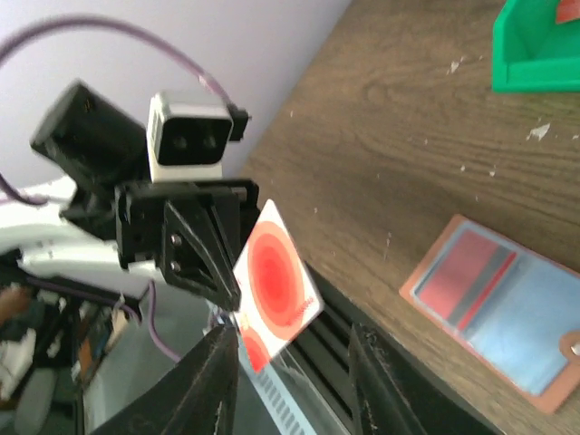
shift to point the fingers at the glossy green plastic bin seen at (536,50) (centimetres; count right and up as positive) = [+26.4, +7.5]
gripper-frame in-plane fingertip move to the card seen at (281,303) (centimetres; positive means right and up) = [-0.5, -2.9]
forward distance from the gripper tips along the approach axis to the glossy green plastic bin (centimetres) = 35.3
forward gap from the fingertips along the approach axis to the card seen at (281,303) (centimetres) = 5.4
